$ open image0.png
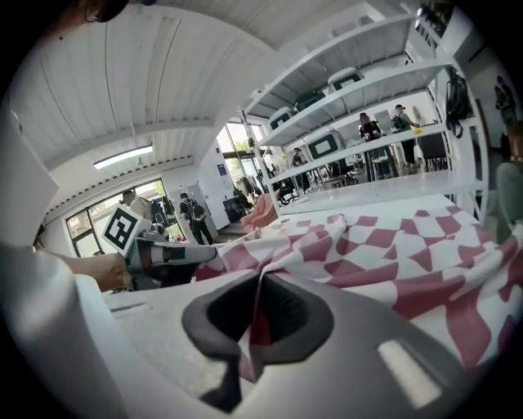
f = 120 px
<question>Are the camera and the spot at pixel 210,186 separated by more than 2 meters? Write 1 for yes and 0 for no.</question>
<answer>1</answer>
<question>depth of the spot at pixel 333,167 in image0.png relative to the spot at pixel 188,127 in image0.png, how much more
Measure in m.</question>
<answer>Roughly 0.87 meters</answer>
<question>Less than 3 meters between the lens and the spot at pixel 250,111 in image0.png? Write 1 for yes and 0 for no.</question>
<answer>1</answer>
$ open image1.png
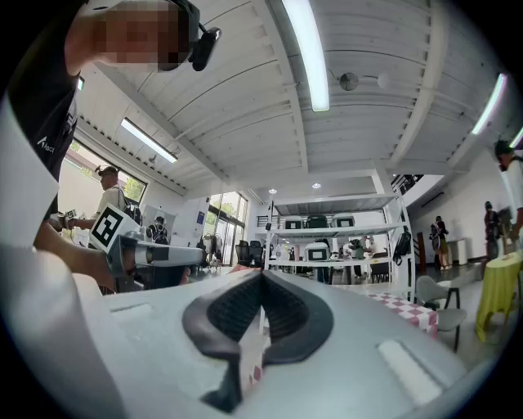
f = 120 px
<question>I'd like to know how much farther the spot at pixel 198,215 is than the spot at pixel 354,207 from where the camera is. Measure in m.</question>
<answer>Roughly 2.65 meters</answer>
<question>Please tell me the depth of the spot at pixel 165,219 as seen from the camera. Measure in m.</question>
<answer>Roughly 2.94 meters</answer>
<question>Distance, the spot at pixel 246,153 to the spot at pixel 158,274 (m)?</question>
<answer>Roughly 2.55 meters</answer>
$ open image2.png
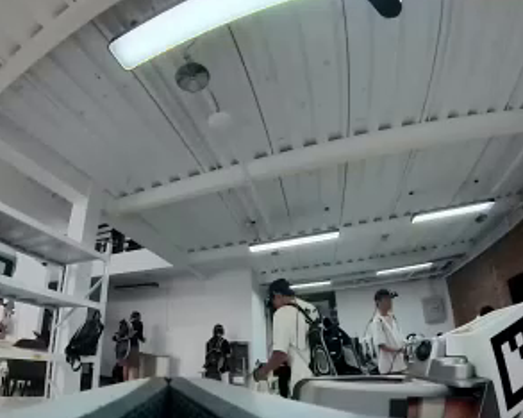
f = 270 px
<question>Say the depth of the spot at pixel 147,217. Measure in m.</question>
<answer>Roughly 3.60 meters</answer>
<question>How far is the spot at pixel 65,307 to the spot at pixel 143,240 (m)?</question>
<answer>Roughly 1.85 meters</answer>
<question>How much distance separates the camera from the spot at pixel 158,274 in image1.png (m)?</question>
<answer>Roughly 0.15 meters</answer>
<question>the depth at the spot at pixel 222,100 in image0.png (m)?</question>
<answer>Roughly 1.94 meters</answer>
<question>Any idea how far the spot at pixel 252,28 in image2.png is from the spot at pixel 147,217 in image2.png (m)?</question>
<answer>Roughly 2.80 meters</answer>
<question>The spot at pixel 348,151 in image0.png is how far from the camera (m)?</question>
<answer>Roughly 0.74 meters</answer>
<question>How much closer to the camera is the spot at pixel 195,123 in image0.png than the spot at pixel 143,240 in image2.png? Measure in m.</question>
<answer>1.51 meters</answer>
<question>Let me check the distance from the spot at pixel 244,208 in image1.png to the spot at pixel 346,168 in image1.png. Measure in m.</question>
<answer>Roughly 5.11 meters</answer>
